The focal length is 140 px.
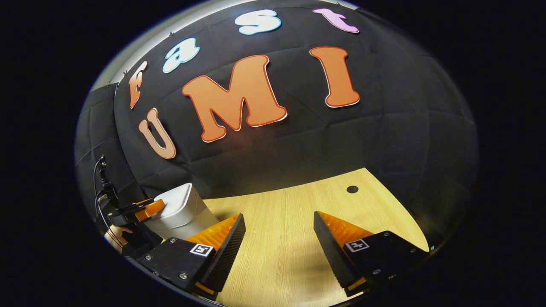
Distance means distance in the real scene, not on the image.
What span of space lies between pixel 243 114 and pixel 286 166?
1.029 ft

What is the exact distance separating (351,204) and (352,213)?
5.6cm

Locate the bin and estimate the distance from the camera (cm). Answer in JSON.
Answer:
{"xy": [181, 209], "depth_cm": 27.7}

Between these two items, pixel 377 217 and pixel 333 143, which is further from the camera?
pixel 333 143

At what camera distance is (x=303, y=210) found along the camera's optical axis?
21.17 inches

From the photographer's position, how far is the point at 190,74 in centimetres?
39.2

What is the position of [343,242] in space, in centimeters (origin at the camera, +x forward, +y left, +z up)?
(7.4, -5.2, -7.1)

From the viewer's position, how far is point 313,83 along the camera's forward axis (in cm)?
42.4

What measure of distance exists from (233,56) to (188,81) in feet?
0.733

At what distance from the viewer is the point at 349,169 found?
623 mm

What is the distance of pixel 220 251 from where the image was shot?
2.78 inches

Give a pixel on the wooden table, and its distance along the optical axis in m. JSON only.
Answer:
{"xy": [289, 204], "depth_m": 0.594}

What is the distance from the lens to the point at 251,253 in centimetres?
38.6

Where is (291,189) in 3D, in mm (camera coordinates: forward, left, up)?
(688, -94, -185)

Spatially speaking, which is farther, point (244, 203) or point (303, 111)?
point (244, 203)

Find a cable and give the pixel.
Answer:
[95, 179]

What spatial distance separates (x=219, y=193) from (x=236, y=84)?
62.7 cm

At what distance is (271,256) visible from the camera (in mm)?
354

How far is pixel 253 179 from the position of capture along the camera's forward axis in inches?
25.89

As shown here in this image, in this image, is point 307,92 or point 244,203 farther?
point 244,203
